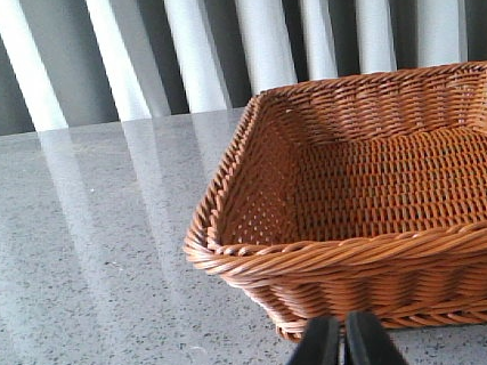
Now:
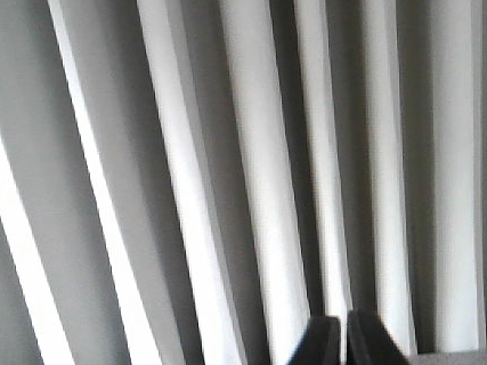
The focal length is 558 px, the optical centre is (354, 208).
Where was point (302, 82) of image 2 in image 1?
out of view
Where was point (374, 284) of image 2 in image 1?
[354, 14]
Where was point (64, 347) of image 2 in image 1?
[45, 84]
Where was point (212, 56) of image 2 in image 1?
out of view
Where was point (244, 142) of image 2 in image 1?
out of view
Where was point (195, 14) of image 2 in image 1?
out of view
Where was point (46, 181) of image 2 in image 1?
out of view
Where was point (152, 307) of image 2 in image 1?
[128, 36]
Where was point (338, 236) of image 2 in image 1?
out of view
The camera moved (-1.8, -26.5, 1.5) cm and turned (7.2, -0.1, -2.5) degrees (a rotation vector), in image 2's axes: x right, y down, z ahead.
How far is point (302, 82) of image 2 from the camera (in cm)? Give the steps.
In image 1: out of view, so can't triangulate
Estimated depth ≈ 65.0 cm
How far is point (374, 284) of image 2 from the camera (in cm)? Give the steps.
In image 1: (354, 14)
Lens distortion: small
Without the rotation = (354, 14) rotated by (-7.2, 0.1, 2.5) degrees = (362, 90)
Parallax in y = 90 − 284 = -194 px
Pixels from centre = 90 − 208 = -118 px
Depth = (focal length × move down − pixels from centre × move ahead) / parallax = (558 × (-26.5) − (-118) × 1.5) / (-194) = (-14787 − (-177)) / (-194) = -14610 / (-194) = 75.3 cm
